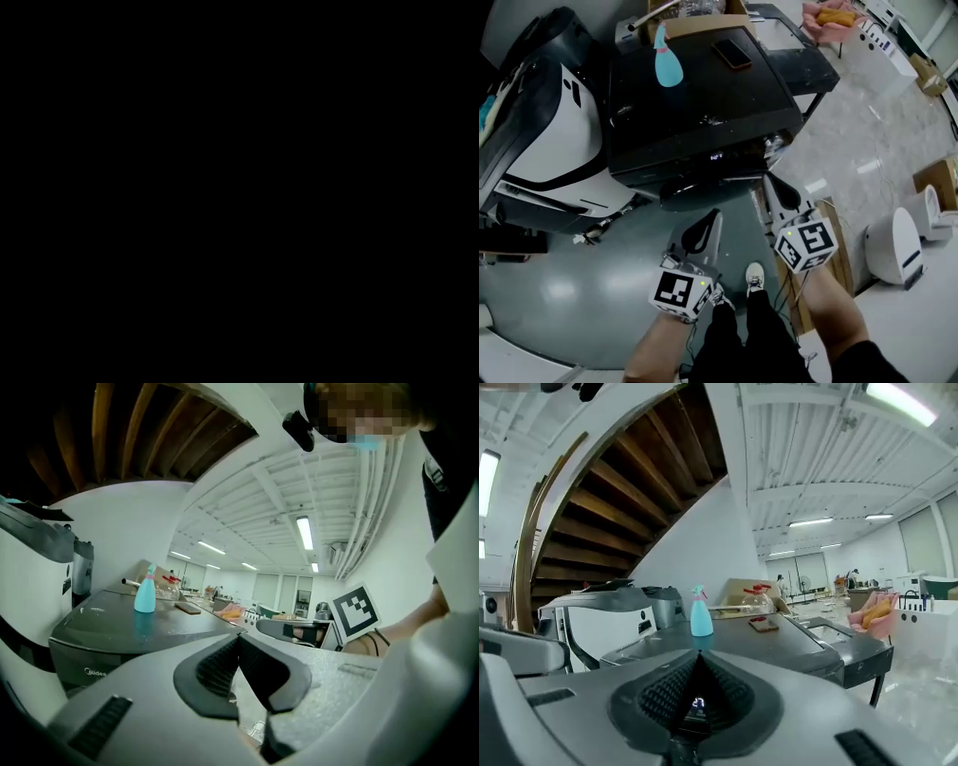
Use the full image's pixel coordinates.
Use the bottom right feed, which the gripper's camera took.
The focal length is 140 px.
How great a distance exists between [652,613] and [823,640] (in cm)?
91.6

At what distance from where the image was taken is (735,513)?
186.3cm

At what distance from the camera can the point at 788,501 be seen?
9.314 feet

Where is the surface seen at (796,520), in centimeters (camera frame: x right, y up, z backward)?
(226.9, 154.7, -380.1)

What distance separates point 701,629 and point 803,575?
5.688 meters

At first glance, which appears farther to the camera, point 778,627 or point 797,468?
point 797,468

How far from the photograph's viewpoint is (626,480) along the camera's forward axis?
1013 mm

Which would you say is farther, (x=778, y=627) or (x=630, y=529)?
(x=630, y=529)

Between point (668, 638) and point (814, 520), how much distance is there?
4099 mm

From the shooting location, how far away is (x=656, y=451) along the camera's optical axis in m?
0.970

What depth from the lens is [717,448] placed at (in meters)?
1.379

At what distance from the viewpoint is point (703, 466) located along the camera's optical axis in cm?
143.8

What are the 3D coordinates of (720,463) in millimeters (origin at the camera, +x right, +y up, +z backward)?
(54, 1467, -1616)

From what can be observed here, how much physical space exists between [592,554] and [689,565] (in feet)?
3.864

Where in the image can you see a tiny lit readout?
(697, 703)

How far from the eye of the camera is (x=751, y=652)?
0.310 m

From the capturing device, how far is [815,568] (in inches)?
197.40
